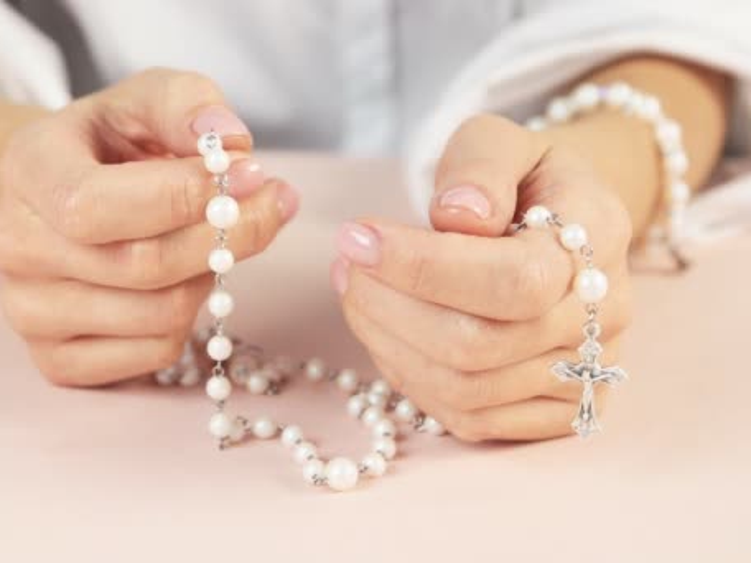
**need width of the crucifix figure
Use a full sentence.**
To fit around the crucifix figure, the fingers should spread 2.2cm.

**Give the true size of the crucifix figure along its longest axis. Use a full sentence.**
The longest measurement of the crucifix figure is around 3.2cm.

